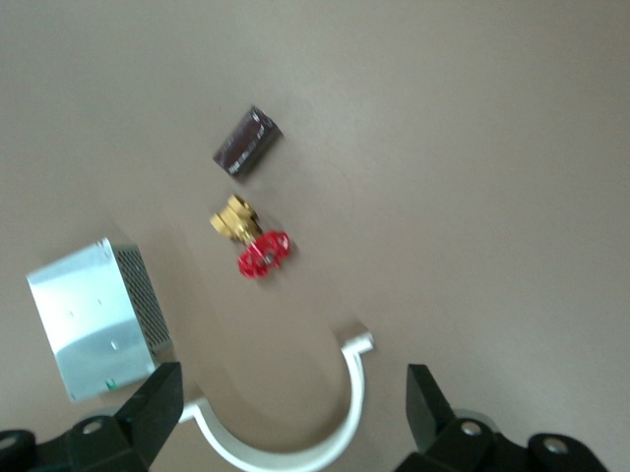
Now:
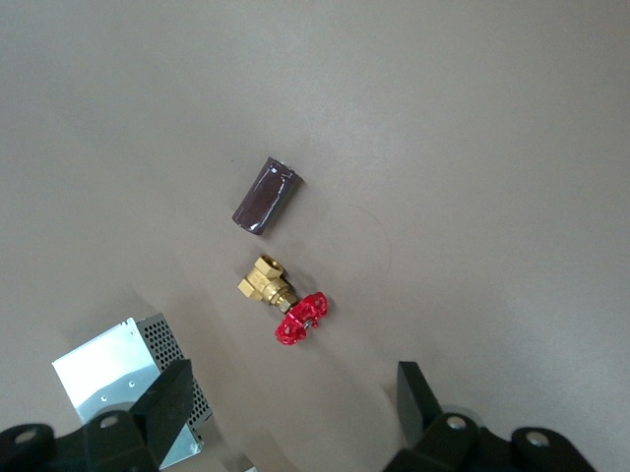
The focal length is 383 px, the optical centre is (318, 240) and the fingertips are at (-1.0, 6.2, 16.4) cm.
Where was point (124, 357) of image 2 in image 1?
[96, 279]
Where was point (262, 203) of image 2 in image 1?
[240, 146]
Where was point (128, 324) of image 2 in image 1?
[103, 245]
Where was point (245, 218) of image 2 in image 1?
[224, 158]
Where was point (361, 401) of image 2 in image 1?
[311, 340]
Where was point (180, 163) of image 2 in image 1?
[171, 106]
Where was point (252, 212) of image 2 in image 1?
[231, 153]
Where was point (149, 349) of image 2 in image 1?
[120, 271]
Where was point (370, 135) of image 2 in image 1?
[346, 98]
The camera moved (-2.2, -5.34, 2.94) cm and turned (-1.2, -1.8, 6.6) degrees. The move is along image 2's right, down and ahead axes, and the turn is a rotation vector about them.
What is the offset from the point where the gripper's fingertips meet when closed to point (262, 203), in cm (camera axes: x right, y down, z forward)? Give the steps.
Match in image 1: (240, 146)
Lens distortion: small
Without the rotation = (240, 146) rotated by (1.2, 1.8, -6.6) degrees = (241, 147)
Shift in y = 147 - 203 = -56 px
Pixels from centre = 147 - 240 = -93 px
Depth = (focal length * move down - pixels from centre * move ahead) / shift = (383 * (-5.34) - (-93) * 2.94) / (-56) = (-2045.22 - (-273.42)) / (-56) = -1771.8 / (-56) = 31.6 cm
Right of the camera = (x - centre x) * depth / focal length = (262 - 318) * 31.6 / 383 = -4.6 cm
Down from the camera = (y - centre y) * depth / focal length = (203 - 240) * 31.6 / 383 = -3.1 cm
From the fingertips = (right, down, depth) - fingertips = (-4.6, -3.1, 31.6) - (-1.0, 6.2, 16.4) = (-3.6, -9.3, 15.2) cm
Between the fingers? no
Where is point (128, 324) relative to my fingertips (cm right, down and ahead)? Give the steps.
Match in image 1: (103, 245)
Lens distortion: small
Without the rotation = (103, 245) rotated by (1.2, 1.8, -6.6) degrees = (120, 261)
Shift in y = 261 - 324 = -63 px
Pixels from centre = 261 - 240 = 21 px
Depth = (focal length * move down - pixels from centre * move ahead) / shift = (383 * (-5.34) - 21 * 2.94) / (-63) = (-2045.22 - 61.74) / (-63) = -2106.96 / (-63) = 33.4 cm
Right of the camera ~ -16.7 cm
Down from the camera ~ 7.5 cm
From the fingertips = (right, down, depth) - fingertips = (-16.7, 7.5, 33.4) - (-1.0, 6.2, 16.4) = (-15.7, 1.3, 17.0) cm
Between the fingers? no
